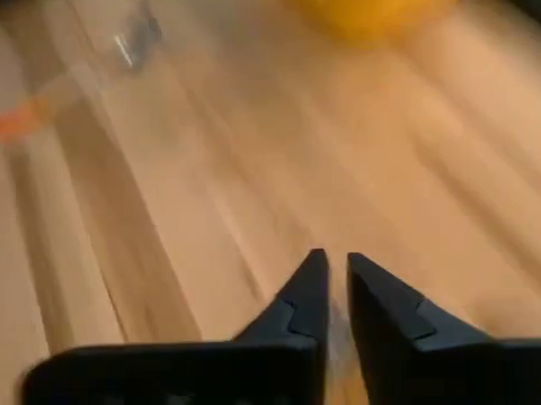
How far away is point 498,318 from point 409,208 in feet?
0.266

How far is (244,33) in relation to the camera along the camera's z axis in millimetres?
328

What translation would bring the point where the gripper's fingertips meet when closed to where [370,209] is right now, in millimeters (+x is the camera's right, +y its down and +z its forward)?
(43, -14, 127)

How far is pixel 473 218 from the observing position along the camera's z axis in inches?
8.51

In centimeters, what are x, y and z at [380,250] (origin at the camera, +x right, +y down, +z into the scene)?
(6.9, 3.0, 22.2)

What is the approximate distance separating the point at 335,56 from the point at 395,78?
0.175 feet

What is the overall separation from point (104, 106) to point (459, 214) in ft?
0.964

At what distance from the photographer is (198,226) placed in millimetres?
257

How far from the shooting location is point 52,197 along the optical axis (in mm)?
295

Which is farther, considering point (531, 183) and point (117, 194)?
point (117, 194)

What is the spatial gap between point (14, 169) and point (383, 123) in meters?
0.295

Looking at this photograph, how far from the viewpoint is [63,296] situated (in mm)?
257

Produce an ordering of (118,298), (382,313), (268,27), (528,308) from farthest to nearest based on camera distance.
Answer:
(268,27) → (118,298) → (528,308) → (382,313)

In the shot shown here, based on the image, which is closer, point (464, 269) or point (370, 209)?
point (464, 269)

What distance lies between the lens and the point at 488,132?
23.8 centimetres

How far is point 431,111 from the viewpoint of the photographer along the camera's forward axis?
0.255 meters

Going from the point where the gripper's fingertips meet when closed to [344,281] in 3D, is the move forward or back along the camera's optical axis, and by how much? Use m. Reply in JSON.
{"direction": "forward", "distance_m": 0.112}

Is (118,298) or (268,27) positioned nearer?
(118,298)

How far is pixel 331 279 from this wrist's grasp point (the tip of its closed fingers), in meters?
0.118

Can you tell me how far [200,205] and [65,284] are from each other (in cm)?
10.3

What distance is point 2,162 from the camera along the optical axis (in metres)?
0.322

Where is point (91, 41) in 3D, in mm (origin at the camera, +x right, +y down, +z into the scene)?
(-169, -154, 366)

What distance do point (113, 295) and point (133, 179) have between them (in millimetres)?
86

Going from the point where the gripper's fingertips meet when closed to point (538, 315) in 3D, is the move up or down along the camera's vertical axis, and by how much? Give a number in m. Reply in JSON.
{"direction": "down", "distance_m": 0.044}

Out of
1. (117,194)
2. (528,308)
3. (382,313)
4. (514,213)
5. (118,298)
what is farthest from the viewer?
(117,194)

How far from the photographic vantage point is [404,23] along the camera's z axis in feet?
0.923

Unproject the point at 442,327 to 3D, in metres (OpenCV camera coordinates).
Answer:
(0.030, 0.022, 0.060)
